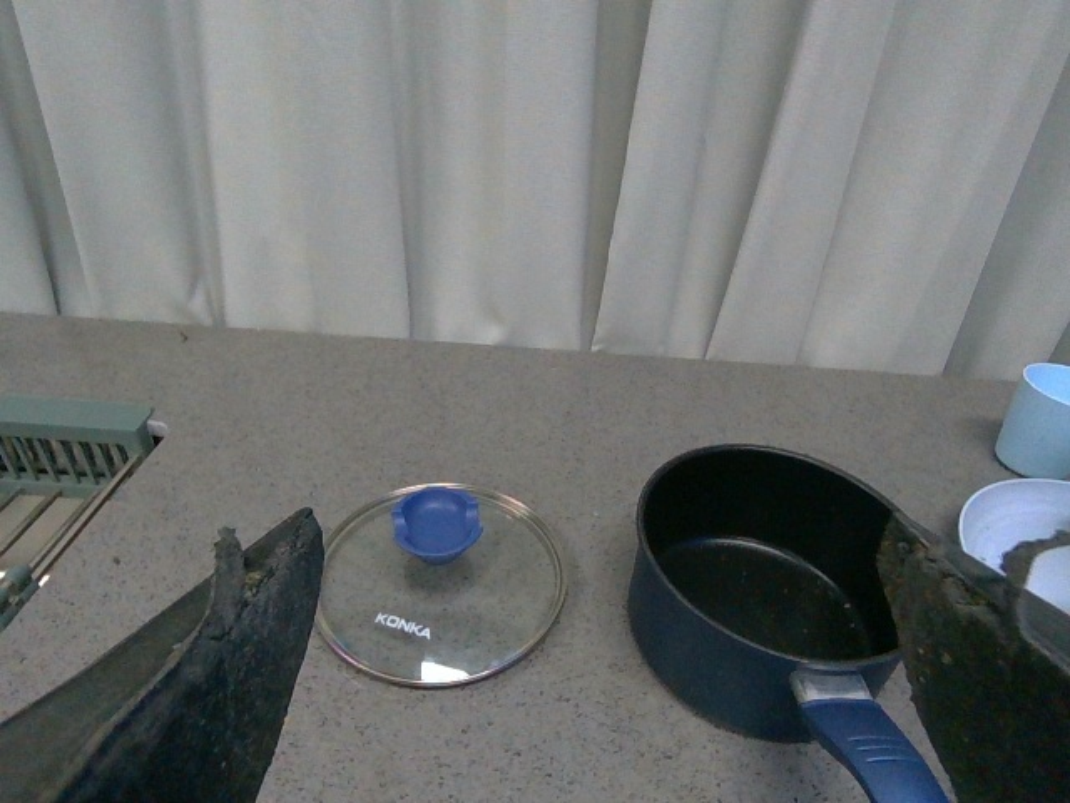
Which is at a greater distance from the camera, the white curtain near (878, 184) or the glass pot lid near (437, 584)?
the white curtain
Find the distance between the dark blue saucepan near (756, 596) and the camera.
44.4cm
